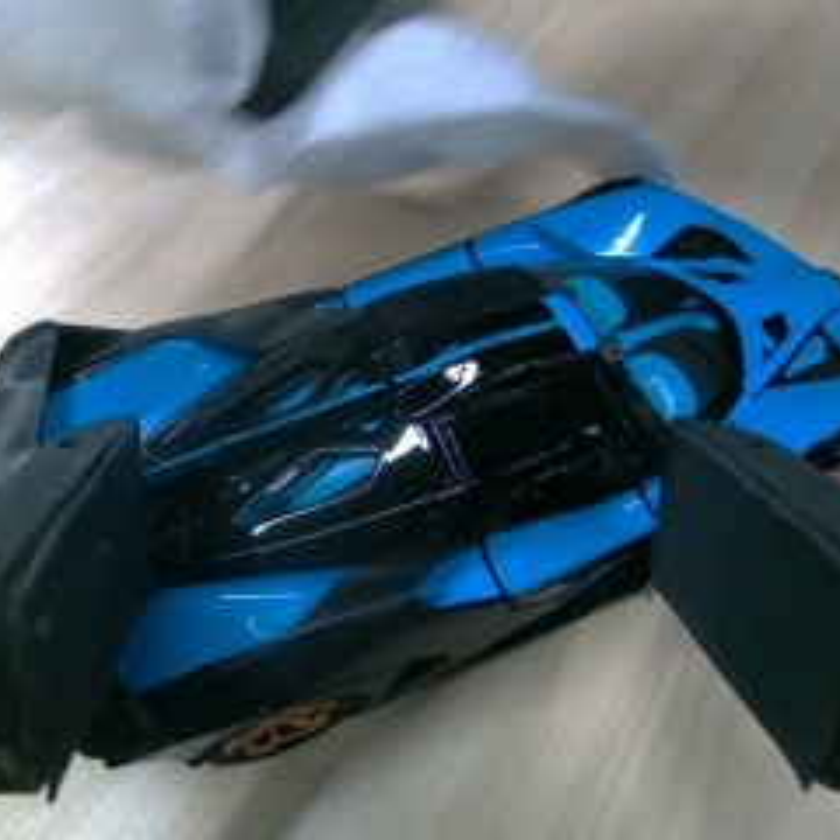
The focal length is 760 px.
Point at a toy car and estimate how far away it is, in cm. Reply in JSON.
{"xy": [404, 425], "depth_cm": 10.1}
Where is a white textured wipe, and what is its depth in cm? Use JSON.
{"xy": [428, 99], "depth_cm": 11.9}
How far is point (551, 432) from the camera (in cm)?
10.1
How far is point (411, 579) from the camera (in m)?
0.095
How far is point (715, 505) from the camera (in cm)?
7.7
